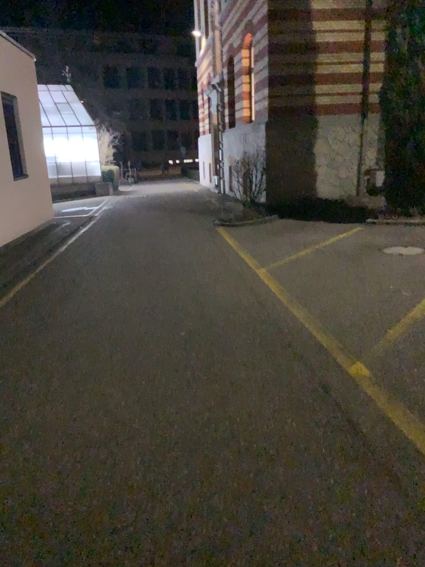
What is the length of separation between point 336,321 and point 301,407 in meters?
1.60

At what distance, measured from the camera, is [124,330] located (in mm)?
4469

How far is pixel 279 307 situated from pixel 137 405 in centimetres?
217

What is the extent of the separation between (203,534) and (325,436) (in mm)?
931

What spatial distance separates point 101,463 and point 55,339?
2.11 metres

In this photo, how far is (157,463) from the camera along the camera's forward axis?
2451 millimetres

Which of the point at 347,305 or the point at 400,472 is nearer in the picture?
the point at 400,472

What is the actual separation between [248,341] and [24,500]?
2224 mm

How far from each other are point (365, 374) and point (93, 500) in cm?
200

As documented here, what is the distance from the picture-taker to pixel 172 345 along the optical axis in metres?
4.03

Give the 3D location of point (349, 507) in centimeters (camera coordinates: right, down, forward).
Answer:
(61, 102, 207)

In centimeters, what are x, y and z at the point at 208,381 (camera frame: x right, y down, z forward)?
(-2, 74, 334)

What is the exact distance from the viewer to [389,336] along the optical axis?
3869 mm

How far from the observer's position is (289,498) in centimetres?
215

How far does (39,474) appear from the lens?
95.3 inches

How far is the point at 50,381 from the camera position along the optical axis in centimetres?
347

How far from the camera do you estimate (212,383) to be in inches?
130

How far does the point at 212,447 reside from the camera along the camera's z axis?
2.56 meters

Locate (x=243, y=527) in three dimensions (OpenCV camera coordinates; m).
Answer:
(0.14, 1.06, 2.00)
